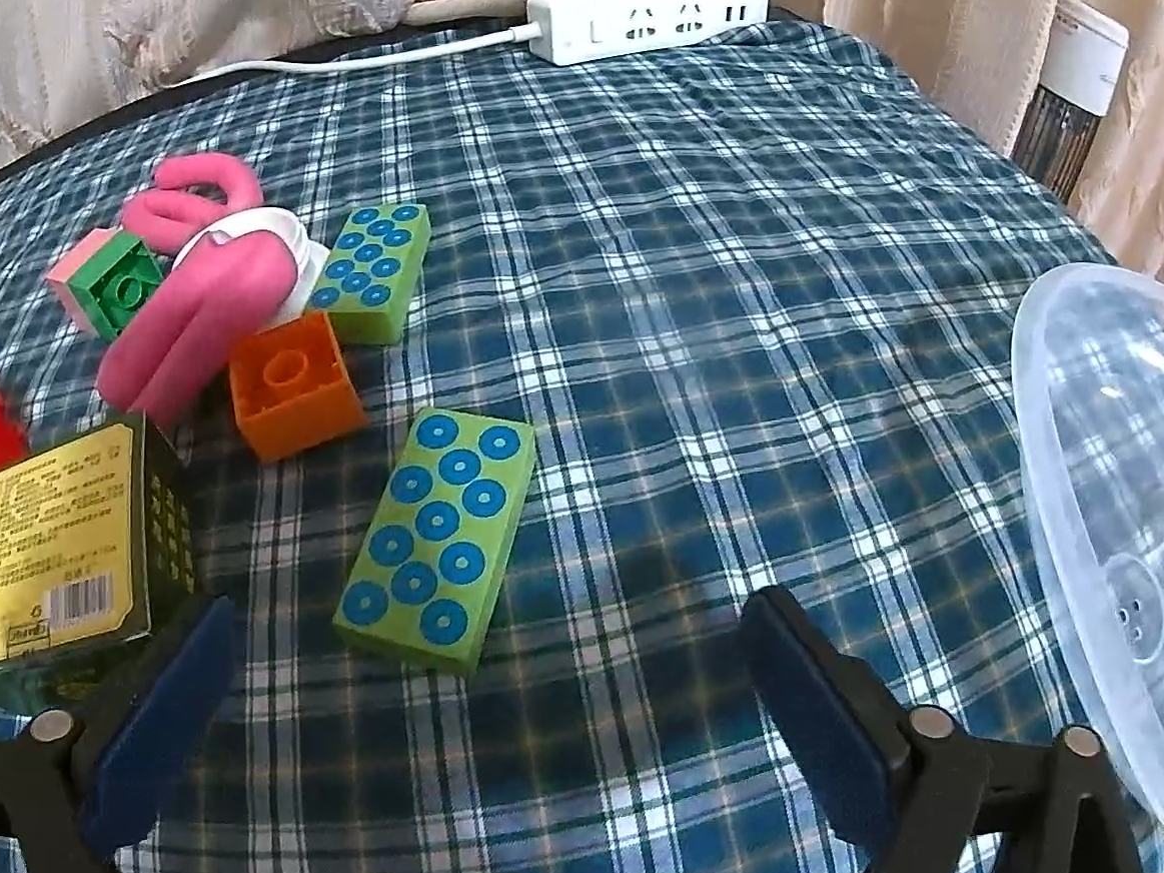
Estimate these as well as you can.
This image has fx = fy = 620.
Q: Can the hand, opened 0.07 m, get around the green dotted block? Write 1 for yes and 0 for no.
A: 1
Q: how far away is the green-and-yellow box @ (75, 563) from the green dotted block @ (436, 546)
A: About 0.085 m
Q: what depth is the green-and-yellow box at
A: About 0.115 m
